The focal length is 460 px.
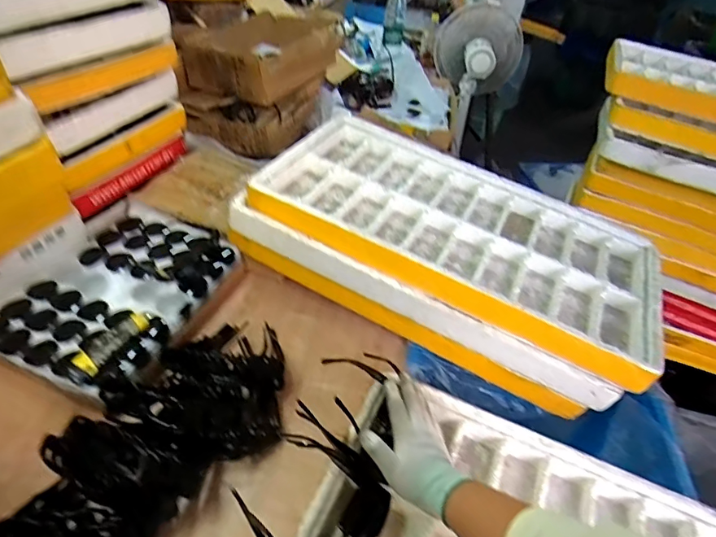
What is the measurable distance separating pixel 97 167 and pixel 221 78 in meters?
0.510

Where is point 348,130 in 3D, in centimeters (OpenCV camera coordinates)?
(-2.1, -30.5, 100.7)

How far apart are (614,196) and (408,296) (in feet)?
2.938

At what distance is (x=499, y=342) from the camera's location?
734mm

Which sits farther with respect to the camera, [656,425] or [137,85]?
[137,85]

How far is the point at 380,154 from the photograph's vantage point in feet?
3.317

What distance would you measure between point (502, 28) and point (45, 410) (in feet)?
5.962

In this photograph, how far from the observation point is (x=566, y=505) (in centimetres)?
68.2

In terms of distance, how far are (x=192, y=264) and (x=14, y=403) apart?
35.8cm

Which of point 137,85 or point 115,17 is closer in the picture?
point 115,17

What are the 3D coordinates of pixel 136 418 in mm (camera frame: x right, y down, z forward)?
(-316, 214, 651)

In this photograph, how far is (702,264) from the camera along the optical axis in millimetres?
1324

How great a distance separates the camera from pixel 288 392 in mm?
788

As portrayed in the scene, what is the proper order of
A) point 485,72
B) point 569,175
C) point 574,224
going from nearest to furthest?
1. point 574,224
2. point 485,72
3. point 569,175

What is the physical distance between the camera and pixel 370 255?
74.9 cm

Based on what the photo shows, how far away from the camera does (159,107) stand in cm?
103.5

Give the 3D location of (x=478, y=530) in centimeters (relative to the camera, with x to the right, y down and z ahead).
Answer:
(13.3, 29.2, 50.7)

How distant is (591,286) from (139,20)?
98.3 cm

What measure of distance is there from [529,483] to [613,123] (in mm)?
962

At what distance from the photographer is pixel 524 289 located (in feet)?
2.621

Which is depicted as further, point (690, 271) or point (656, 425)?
point (690, 271)

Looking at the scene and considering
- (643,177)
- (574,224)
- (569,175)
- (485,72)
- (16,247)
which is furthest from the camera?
(569,175)

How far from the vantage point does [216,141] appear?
127.5 centimetres
